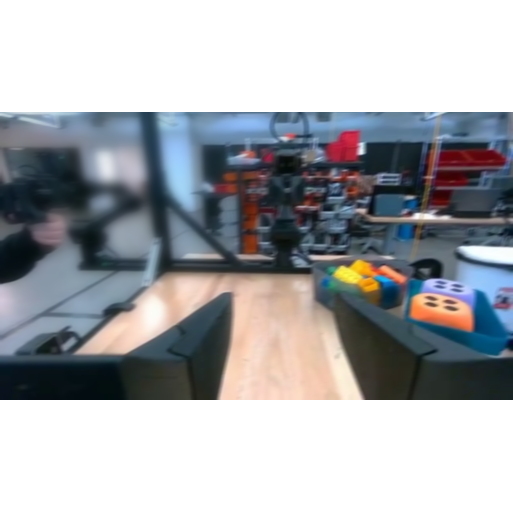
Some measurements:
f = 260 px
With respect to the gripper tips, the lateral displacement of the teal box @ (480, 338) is 11.6in right.
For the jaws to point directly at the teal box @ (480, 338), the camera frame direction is down.
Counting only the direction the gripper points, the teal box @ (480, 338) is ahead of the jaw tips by 7.8in.
